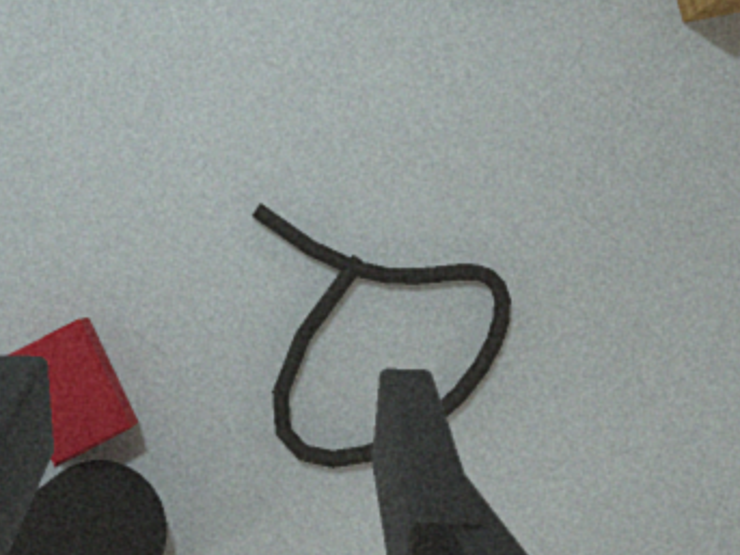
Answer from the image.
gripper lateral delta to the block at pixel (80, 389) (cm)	left: 6.1
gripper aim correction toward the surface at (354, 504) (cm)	right: 3.8 / down: 12.4
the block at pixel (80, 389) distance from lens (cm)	27.7
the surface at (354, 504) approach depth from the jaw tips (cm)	12.3
